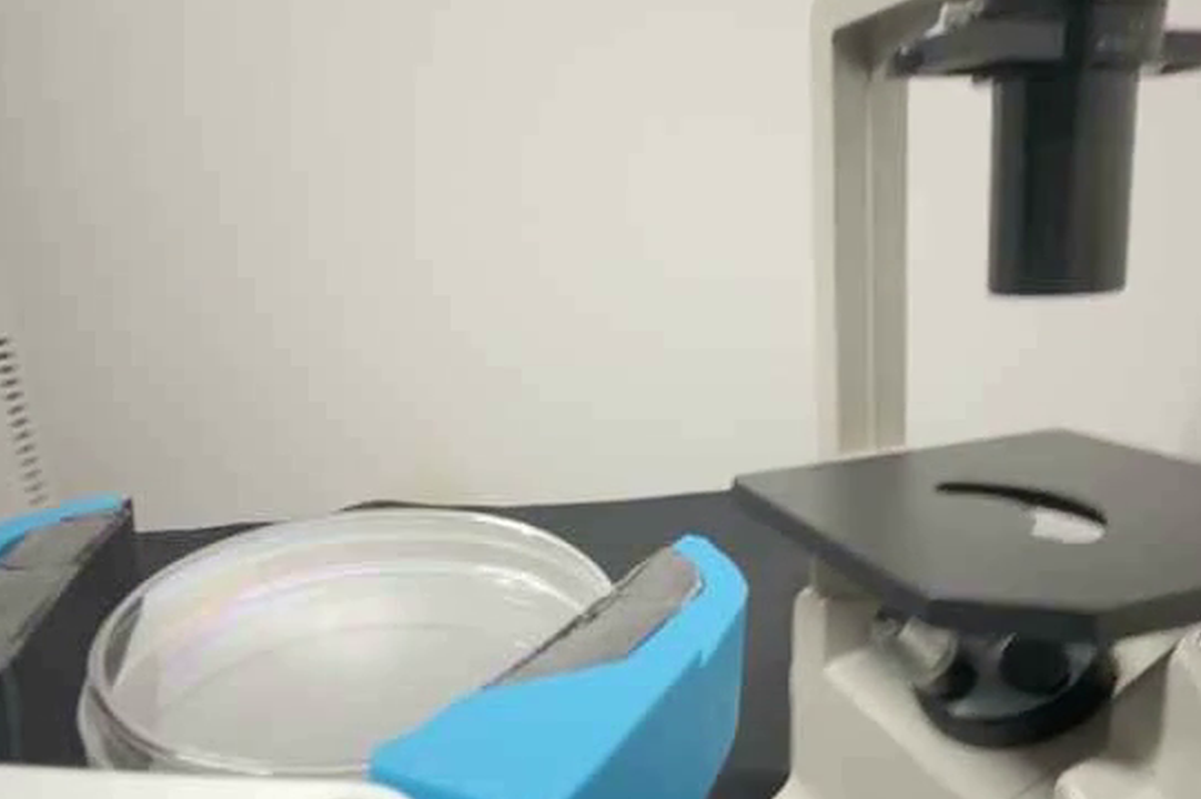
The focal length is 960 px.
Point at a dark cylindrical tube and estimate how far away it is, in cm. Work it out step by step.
Position in the image: (1062, 160)
Edge pixels: (1059, 293), (1066, 67)
Apparent size = √((1066 − 1059)² + (293 − 67)²) = 226 px
Real size ≈ 7.3 cm
Depth = focal length × real size / apparent size = 960 × 7.3 / 226 = 31.0 cm
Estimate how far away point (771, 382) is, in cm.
116.0
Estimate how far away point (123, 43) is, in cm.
104.6
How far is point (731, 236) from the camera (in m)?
1.111
